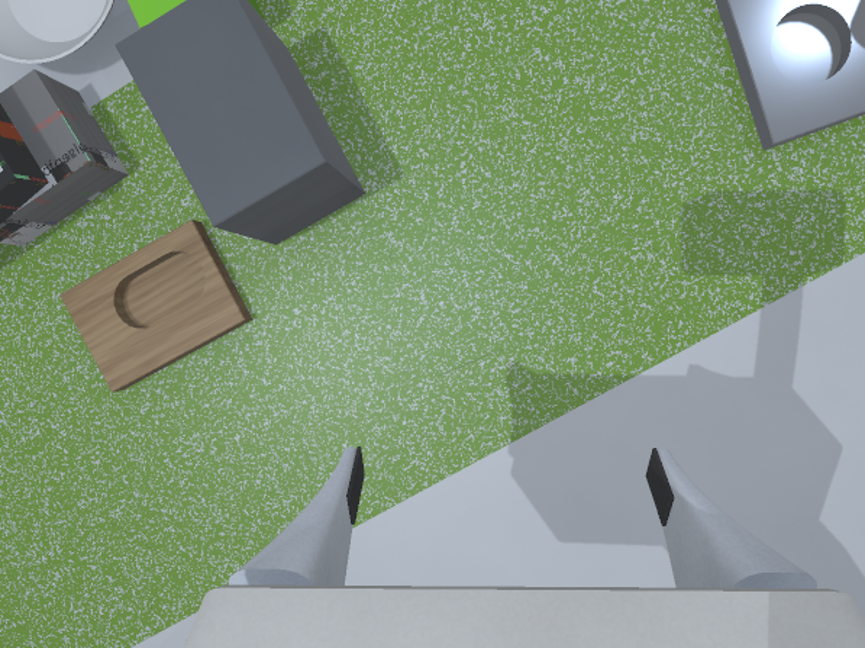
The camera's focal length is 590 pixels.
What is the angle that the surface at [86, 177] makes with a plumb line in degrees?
0 deg
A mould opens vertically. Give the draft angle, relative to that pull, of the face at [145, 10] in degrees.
90 deg
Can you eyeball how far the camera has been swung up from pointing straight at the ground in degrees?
7 deg
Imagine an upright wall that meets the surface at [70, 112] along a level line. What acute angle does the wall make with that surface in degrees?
1 deg
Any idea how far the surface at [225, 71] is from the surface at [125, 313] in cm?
13 centimetres
